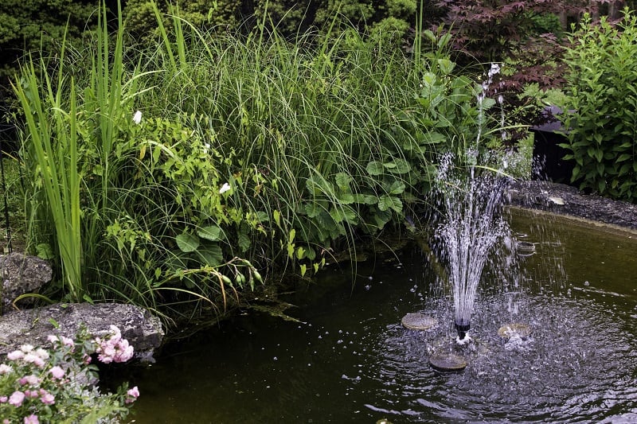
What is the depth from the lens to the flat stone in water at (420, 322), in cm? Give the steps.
Edge pixels: (401, 320), (435, 322)
Real span across the view ≈ 19.9 cm
Span in the image = √((435 - 401)² + (322 - 320)²) = 34 px
Focal length ≈ 640 px
Distance = focal length × real span / span in the image = 640 × 19.9 / 34 = 374.6 cm
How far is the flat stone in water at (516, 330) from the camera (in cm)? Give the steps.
Edge pixels: (497, 330), (530, 329)
Real span across the view ≈ 18.2 cm
Span in the image = √((530 - 497)² + (330 - 329)²) = 33 px
Distance = focal length × real span / span in the image = 640 × 18.2 / 33 = 353.0 cm
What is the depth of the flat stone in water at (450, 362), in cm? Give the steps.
Edge pixels: (428, 361), (466, 362)
Real span across the view ≈ 19.4 cm
Span in the image = √((466 - 428)² + (362 - 361)²) = 38 px
Distance = focal length × real span / span in the image = 640 × 19.4 / 38 = 326.7 cm
